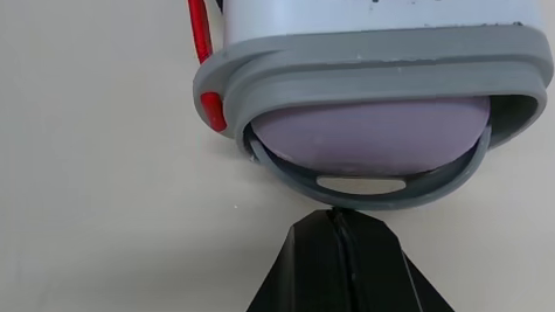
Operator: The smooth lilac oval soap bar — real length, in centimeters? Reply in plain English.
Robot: About 4.2 centimeters, I think.
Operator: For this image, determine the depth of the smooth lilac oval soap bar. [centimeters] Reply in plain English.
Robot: 8.5 centimeters from the camera.
